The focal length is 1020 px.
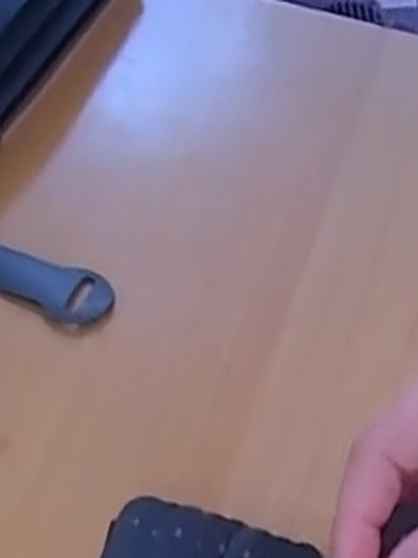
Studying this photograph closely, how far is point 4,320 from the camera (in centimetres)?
39.7

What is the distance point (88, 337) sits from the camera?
1.291 ft

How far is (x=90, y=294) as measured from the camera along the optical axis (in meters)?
0.402

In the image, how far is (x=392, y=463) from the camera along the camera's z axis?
11.11 inches

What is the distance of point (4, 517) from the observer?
1.121 feet

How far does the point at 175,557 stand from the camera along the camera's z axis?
1.080ft

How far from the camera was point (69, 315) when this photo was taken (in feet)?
1.285
